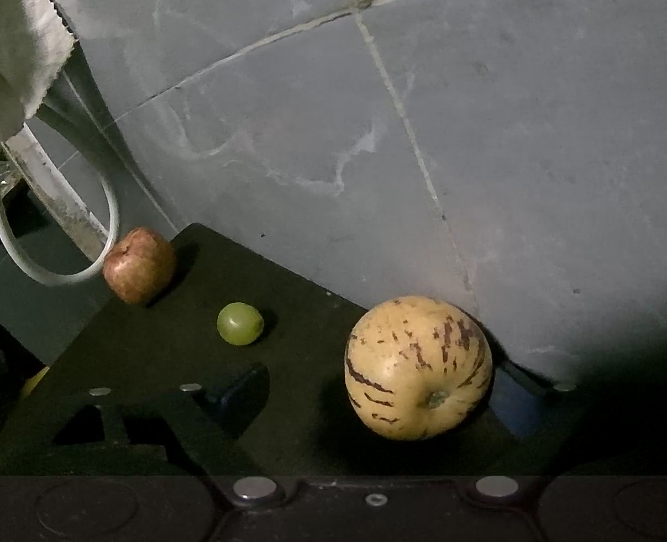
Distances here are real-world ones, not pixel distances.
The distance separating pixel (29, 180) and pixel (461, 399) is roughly 69.4 centimetres.
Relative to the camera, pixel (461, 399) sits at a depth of 13.4 centimetres.
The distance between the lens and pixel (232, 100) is 16.0 centimetres.
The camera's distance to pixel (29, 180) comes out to 52.6 centimetres.
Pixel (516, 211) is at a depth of 9.4 centimetres.
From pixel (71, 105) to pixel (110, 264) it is 36.3 centimetres.
